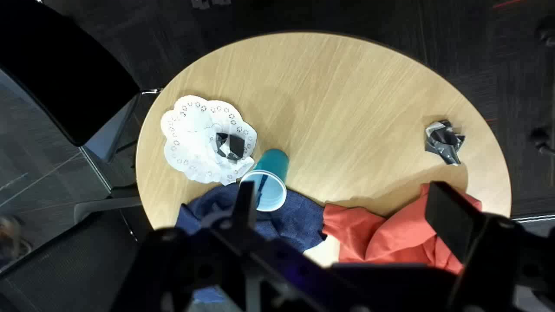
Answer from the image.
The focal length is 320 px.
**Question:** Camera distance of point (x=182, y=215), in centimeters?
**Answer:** roughly 80.3 cm

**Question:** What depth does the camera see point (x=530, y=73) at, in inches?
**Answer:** roughly 49.6 in

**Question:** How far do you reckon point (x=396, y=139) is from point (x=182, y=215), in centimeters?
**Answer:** roughly 54.1 cm

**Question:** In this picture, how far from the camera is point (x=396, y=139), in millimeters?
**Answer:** roughly 657 mm

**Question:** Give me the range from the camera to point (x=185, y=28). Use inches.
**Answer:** roughly 54.7 in

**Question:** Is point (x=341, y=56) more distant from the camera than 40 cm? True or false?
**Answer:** true

